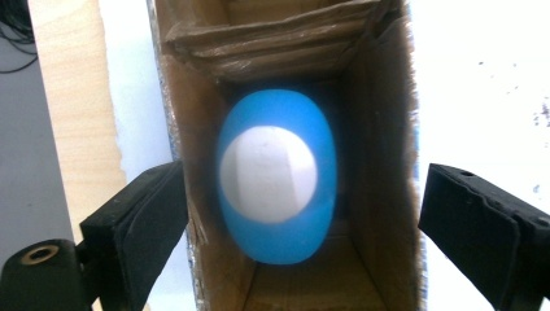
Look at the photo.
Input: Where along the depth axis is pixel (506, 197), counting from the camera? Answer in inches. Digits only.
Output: 2.7
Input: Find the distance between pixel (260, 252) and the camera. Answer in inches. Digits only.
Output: 4.7
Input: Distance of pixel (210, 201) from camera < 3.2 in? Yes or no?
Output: No
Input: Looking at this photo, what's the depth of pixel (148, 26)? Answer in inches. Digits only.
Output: 11.4
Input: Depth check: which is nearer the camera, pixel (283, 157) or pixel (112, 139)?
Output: pixel (283, 157)
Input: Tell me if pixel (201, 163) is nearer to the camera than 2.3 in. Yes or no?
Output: No
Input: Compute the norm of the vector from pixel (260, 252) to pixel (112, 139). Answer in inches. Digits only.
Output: 10.4
